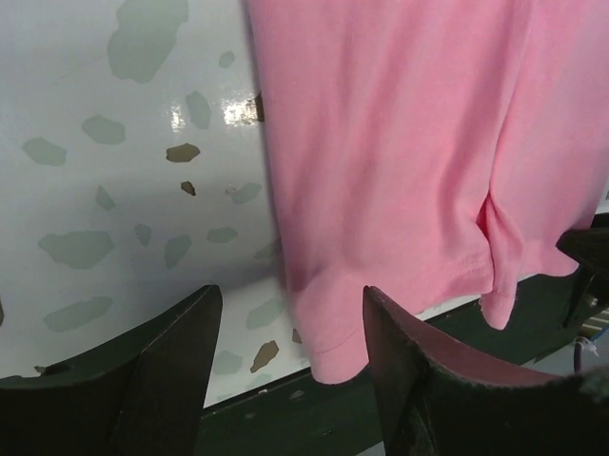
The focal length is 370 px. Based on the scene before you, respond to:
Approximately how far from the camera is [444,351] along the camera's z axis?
8.3 cm

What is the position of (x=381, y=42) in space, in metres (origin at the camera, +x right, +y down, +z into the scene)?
(0.025, -0.067, 0.131)

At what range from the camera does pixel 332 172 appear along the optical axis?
0.482ft

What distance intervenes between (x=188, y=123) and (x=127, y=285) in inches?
2.45

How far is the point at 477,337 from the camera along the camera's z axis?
28.0 cm

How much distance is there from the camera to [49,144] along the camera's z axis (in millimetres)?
101

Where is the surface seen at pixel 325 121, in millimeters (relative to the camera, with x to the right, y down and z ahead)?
(6, -40, 135)

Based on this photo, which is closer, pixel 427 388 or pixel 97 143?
pixel 427 388

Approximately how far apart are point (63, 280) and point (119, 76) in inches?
2.68

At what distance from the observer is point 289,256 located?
15.2 centimetres

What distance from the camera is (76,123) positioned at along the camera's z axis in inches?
4.01

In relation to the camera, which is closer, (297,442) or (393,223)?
(393,223)

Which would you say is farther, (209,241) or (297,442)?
(297,442)

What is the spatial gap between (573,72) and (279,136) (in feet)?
0.504

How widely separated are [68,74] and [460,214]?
0.171 metres

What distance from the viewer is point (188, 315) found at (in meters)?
0.109

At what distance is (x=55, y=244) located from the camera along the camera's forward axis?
114mm

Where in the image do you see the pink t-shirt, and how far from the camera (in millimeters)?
(400, 142), 155 millimeters
